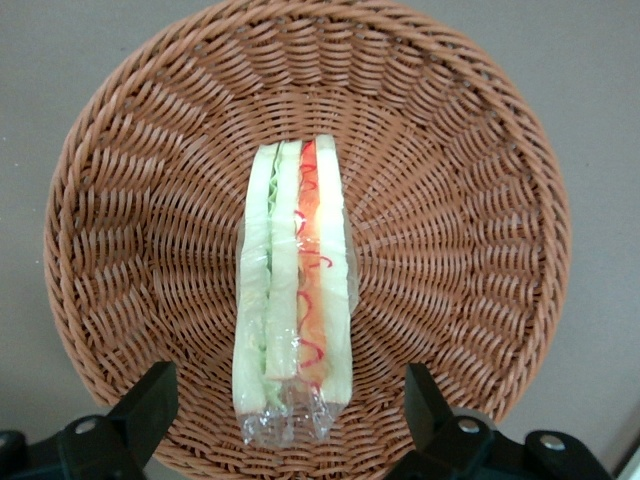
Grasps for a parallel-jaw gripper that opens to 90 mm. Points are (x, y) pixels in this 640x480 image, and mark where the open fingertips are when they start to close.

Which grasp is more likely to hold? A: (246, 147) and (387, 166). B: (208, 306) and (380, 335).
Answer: B

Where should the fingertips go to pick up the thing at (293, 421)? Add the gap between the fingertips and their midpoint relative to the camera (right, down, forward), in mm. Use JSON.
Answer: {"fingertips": [[214, 308], [370, 299]], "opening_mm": 70, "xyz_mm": [-13, 26, 173]}

